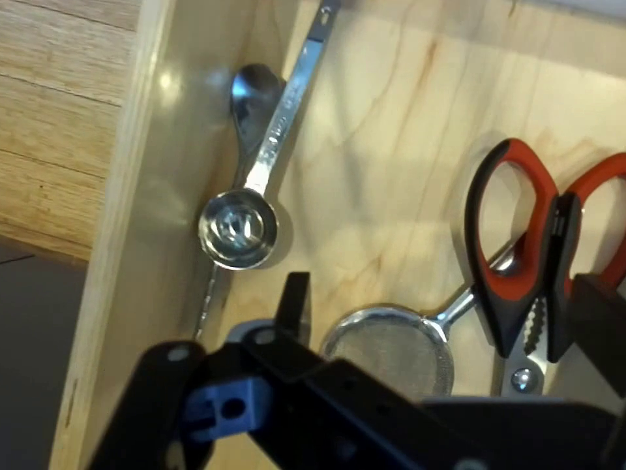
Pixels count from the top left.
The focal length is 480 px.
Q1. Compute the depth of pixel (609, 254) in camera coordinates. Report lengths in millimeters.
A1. 250 mm.

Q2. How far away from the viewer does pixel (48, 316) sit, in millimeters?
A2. 689 mm.

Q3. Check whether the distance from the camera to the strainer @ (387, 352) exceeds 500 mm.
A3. No.

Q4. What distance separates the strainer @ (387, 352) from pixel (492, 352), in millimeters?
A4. 60 mm.

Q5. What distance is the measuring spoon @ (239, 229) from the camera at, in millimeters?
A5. 261 mm.

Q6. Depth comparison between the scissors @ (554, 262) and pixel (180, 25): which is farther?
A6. The scissors @ (554, 262).

